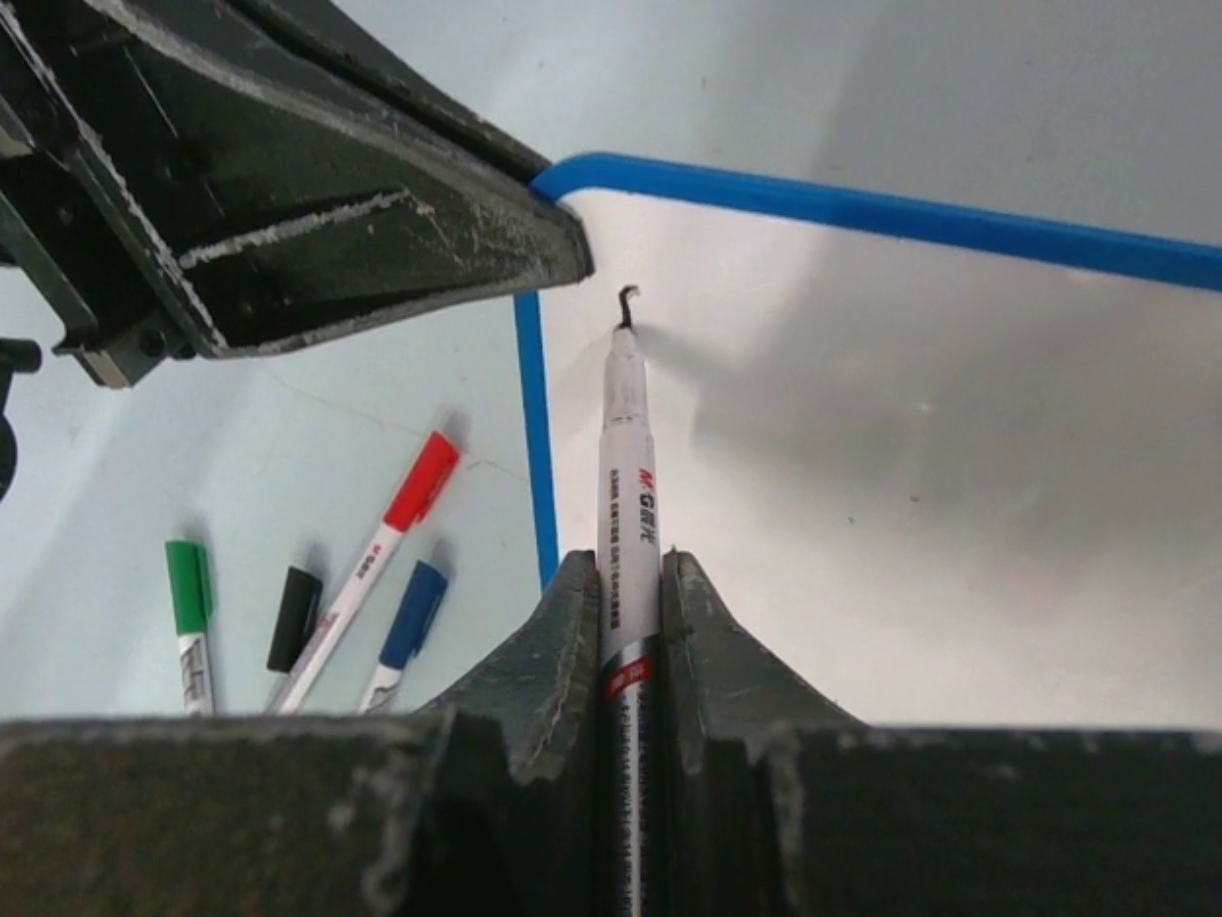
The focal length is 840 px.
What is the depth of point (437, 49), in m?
0.393
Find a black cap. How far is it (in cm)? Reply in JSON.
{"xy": [300, 592], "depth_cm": 34.3}
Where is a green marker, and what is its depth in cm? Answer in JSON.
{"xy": [185, 557], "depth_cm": 35.9}
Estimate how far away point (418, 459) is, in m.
0.342
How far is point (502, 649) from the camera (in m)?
0.099
